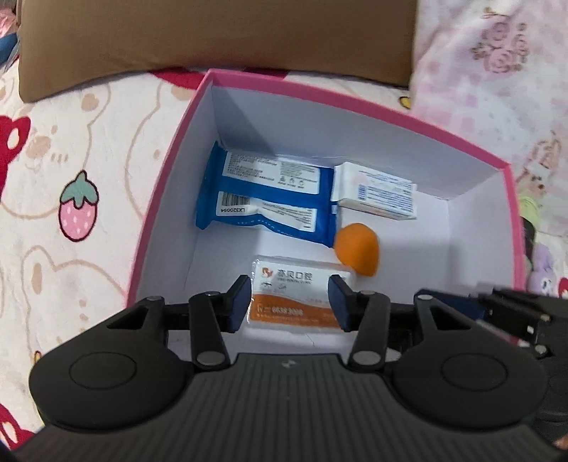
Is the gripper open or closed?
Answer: Open
What's the front-to-back distance from the pink-rimmed box at pixel x=173, y=150 to the white carton at pixel x=376, y=193, relative to the camera (centimeters)?
Answer: Approximately 10.0 centimeters
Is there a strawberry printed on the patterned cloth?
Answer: Yes, a strawberry is printed on the cloth.
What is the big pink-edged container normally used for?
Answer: Storing and holding items
Need depth of the spot at pixel x=356, y=254 from the camera. Measure in centimeters.
Answer: Approximately 22.3 centimeters
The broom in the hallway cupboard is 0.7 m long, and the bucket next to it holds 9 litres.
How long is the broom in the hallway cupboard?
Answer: The broom is 0.7 m long.
